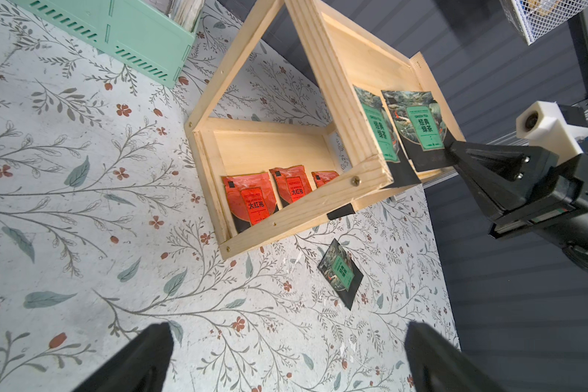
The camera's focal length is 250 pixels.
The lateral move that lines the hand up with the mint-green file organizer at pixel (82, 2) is 0.22 metres to the left.
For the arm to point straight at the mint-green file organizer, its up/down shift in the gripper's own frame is 0.14 metres up.
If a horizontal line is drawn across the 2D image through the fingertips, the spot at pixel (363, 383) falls below it.
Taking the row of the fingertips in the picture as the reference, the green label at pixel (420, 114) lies above it.
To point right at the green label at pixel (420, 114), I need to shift 0.16 metres to the right and 0.03 metres up.
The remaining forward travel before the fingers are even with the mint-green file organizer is 0.26 metres.
